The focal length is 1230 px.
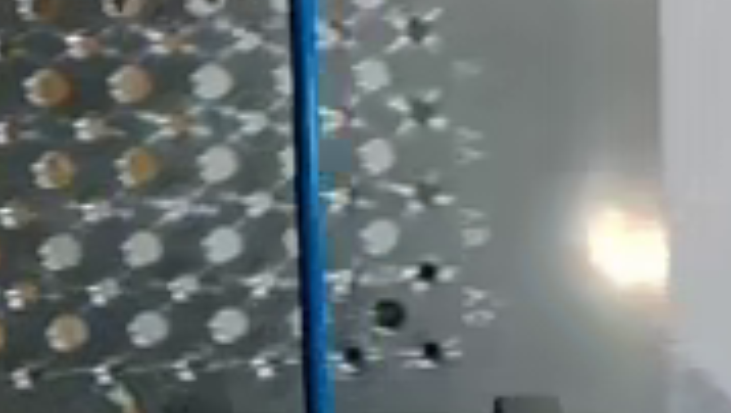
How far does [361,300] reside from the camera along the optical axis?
0.306 metres

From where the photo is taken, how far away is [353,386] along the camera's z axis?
306 mm

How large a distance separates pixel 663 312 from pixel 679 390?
0.100 ft

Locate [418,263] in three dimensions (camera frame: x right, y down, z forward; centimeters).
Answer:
(1.3, 1.4, 30.7)

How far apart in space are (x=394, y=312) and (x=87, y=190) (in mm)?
81

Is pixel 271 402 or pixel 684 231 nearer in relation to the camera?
pixel 271 402

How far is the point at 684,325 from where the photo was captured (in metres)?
0.336

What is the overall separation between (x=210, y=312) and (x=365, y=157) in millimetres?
54

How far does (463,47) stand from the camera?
30.7 centimetres

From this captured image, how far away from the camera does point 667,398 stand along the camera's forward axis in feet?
1.028

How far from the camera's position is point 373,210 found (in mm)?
306

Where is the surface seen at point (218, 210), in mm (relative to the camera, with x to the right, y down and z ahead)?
(-36, 1, 303)

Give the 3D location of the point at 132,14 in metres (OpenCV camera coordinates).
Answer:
(-0.056, -0.046, 0.301)

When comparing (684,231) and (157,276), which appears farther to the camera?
(684,231)

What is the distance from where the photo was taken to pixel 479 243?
0.308 m

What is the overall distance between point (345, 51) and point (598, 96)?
6.4 cm

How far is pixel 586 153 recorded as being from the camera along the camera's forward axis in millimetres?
310

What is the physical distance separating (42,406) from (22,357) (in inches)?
0.52

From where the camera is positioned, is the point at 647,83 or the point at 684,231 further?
the point at 684,231

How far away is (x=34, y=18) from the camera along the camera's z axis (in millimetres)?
300

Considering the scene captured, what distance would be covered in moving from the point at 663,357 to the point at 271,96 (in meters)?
0.119
